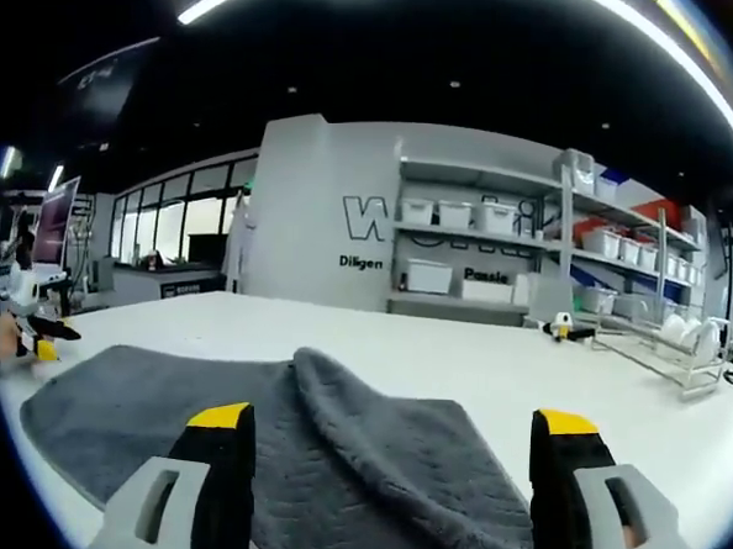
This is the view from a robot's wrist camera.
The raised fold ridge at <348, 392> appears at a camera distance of 30 cm.
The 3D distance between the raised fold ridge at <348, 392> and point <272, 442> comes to 12 cm.
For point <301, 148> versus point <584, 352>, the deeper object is point <301, 148>.
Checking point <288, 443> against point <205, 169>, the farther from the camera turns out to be point <205, 169>.
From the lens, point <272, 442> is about 21 cm away.
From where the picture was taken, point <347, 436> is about 21 cm away.
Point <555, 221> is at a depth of 227 cm.
